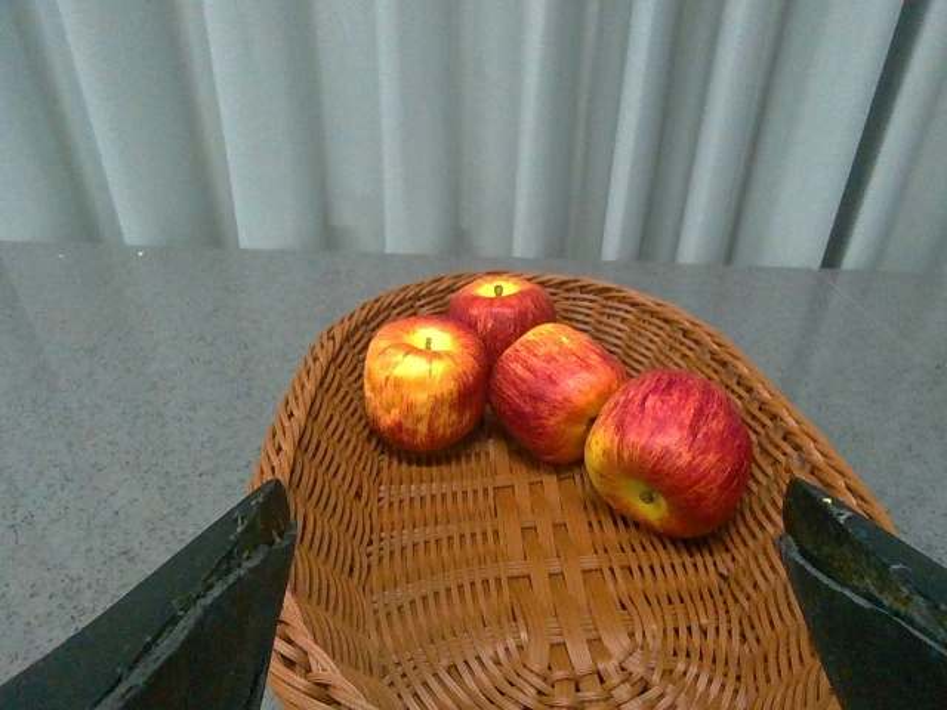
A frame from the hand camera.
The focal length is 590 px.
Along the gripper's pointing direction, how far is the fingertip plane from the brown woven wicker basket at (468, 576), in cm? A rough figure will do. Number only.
10
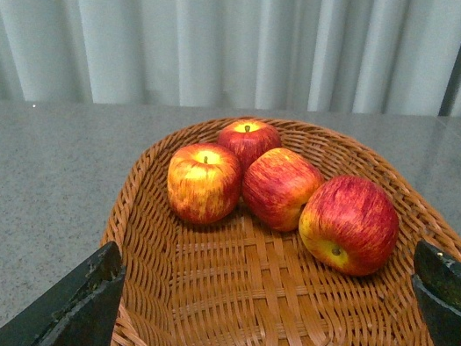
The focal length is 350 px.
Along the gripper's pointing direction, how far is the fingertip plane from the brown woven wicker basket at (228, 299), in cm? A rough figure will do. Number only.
10
